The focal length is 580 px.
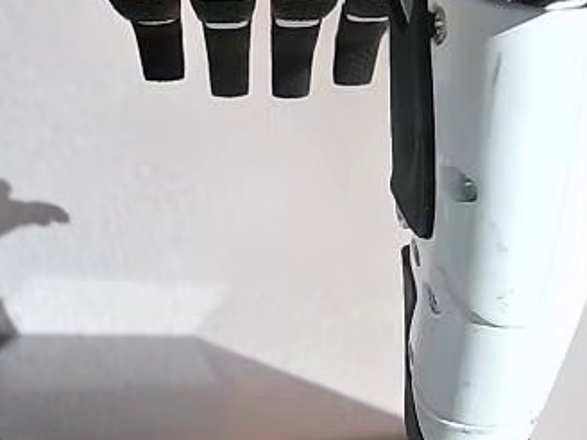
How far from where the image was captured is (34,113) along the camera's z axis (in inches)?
23.45

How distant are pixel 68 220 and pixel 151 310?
13.4 centimetres

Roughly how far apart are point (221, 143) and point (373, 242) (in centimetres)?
30.6

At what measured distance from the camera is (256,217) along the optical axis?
78.0cm

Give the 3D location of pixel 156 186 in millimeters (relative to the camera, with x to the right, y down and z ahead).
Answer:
(-162, -39, 682)

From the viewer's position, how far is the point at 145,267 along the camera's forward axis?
657mm

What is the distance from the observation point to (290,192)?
0.830 metres

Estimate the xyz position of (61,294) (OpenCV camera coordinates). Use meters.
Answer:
(-0.233, 0.073, 0.592)

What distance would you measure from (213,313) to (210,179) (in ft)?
0.537

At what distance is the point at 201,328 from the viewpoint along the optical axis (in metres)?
0.693

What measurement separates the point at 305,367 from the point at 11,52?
0.522 meters

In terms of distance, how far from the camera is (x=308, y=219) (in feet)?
2.765

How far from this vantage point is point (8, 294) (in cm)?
55.7

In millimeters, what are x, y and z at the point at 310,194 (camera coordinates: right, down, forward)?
(24, -39, 855)

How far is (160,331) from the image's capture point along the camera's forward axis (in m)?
0.658

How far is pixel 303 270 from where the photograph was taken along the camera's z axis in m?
0.819
